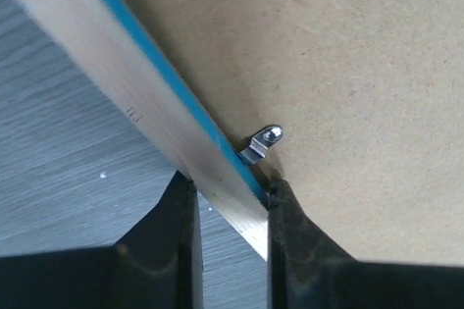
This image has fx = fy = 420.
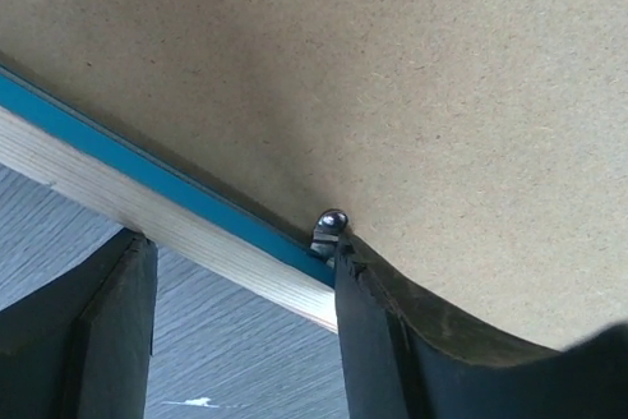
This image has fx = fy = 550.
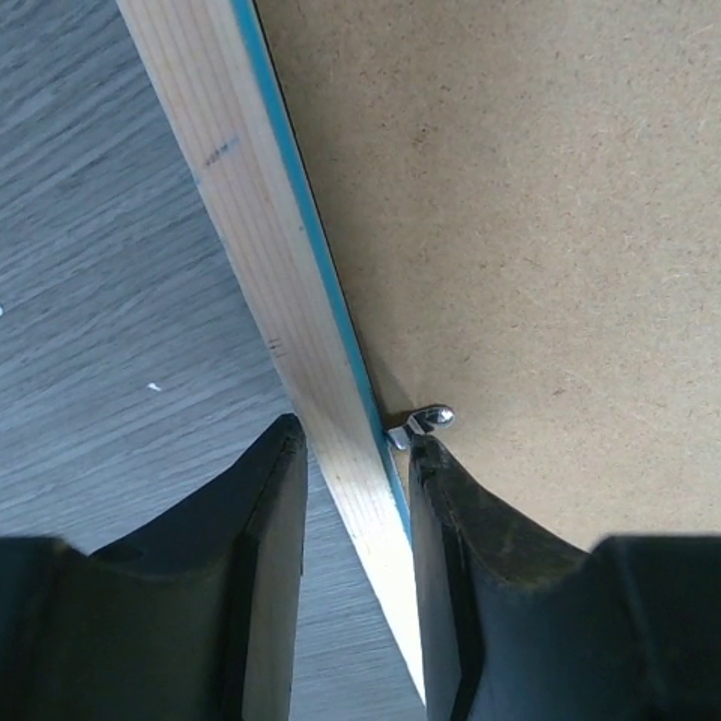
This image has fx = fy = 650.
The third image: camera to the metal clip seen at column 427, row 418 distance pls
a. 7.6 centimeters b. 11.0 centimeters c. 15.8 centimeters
c.

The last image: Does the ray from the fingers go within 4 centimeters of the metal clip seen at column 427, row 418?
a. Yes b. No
a.

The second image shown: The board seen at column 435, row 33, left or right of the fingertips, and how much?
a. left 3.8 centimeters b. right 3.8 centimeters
b.

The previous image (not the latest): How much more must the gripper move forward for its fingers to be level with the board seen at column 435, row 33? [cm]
0.9 centimeters.

